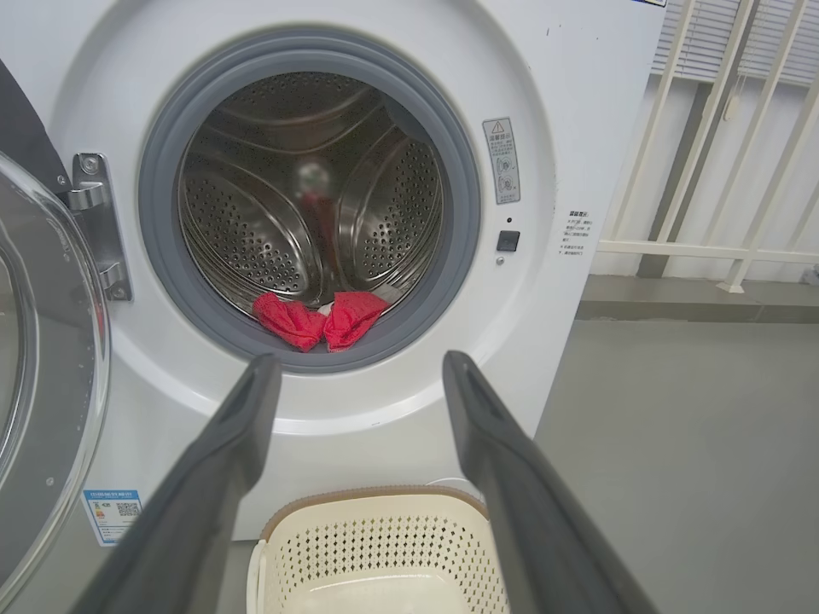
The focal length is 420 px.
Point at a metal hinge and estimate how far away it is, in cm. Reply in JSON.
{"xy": [89, 194], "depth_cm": 35.5}
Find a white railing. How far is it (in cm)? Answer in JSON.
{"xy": [816, 224], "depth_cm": 147.9}
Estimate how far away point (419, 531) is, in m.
0.573
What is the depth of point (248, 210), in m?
0.755
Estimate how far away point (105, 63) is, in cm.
33.3
